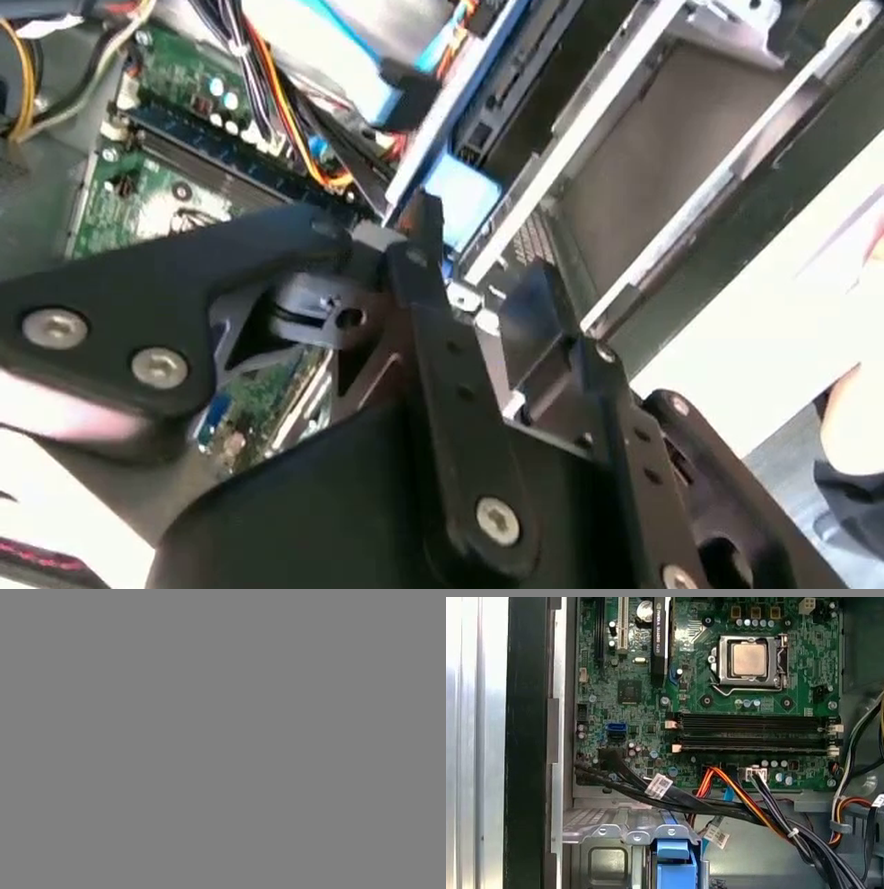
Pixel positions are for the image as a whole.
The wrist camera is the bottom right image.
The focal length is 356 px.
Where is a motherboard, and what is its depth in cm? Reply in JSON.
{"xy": [631, 696], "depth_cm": 32.6}
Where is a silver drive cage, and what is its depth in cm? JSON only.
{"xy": [601, 837], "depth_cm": 18.5}
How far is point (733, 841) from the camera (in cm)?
34.7
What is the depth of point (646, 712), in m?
0.327
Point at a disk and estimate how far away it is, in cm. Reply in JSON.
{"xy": [675, 872], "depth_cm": 18.6}
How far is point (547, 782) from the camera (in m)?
0.170
